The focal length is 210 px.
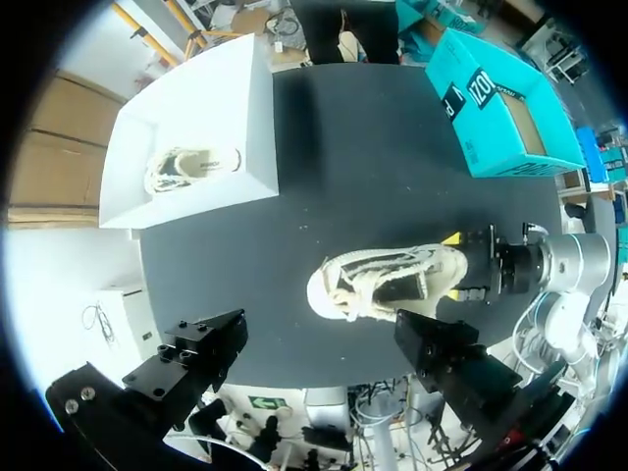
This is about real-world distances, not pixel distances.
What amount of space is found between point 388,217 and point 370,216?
0.03 meters

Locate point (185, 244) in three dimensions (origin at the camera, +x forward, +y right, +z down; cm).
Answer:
(35.7, -28.2, 0.3)

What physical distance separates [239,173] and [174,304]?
0.36 meters

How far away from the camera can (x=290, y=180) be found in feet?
1.12

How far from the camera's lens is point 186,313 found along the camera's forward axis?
14.25 inches

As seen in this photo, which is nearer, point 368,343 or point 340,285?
point 340,285

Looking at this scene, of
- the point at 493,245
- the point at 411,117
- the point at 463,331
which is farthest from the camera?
the point at 411,117

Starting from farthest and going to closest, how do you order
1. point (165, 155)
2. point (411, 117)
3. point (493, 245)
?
point (411, 117) → point (165, 155) → point (493, 245)

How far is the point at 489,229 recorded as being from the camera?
258mm

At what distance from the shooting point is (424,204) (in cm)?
33.0

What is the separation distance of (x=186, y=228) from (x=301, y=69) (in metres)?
0.42

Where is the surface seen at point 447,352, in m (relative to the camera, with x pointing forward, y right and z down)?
(0.062, 0.049, 0.043)

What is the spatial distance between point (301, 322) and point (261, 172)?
256 mm

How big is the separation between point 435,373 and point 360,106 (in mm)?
415

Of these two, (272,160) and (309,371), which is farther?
(309,371)

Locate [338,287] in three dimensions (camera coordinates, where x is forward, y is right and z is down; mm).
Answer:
(280, 20, 62)

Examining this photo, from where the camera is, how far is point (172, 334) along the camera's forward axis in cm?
6.0

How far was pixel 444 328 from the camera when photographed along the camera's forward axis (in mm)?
73

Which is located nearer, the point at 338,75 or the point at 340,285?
the point at 340,285

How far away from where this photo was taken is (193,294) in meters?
0.36

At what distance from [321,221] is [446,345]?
0.959 feet

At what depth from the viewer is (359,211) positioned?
337mm

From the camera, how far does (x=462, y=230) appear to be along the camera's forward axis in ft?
1.07
